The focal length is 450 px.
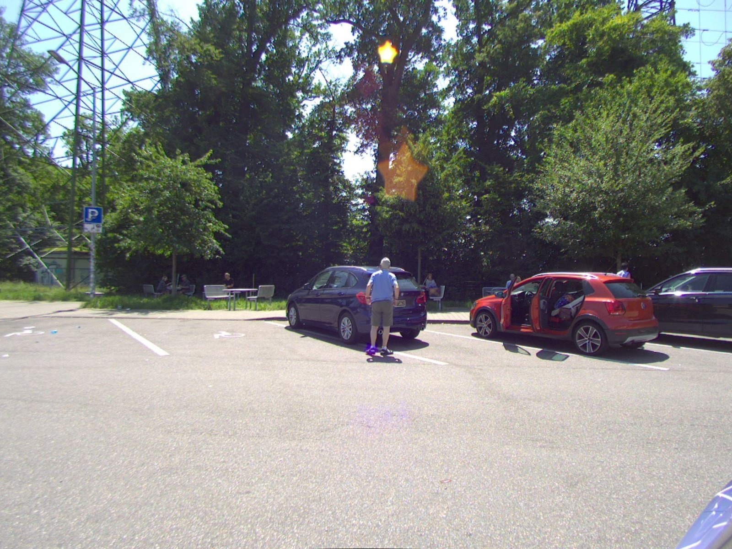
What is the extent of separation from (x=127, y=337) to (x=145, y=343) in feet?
3.18

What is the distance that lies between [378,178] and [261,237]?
28.7ft

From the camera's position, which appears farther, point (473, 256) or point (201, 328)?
point (473, 256)

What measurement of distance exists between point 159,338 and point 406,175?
11.9 metres

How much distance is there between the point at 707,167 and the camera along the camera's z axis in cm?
2275

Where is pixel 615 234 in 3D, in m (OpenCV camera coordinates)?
(9.55, -1.45, 17.32)

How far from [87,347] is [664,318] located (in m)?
11.7

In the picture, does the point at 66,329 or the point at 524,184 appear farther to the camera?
the point at 524,184

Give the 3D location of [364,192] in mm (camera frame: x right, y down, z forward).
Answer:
(-57, -4948, 28312)

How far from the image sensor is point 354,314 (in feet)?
29.7

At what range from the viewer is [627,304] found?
8.02m

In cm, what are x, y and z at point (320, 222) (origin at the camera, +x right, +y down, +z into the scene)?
(-277, -307, 2766)

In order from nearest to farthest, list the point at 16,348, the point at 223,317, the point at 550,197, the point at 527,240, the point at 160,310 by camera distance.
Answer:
the point at 16,348 → the point at 223,317 → the point at 160,310 → the point at 550,197 → the point at 527,240

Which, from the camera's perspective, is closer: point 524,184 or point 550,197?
point 550,197

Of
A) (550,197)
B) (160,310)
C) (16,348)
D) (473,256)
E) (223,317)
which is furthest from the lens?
(473,256)

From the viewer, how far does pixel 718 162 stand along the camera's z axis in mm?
21097

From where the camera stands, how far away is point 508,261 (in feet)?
82.0

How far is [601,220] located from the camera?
56.9 feet

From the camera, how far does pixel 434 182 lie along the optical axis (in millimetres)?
18385

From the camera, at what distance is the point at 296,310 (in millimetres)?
11354

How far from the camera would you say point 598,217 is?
57.7ft

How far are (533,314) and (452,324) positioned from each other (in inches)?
161

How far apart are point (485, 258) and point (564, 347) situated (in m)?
17.1
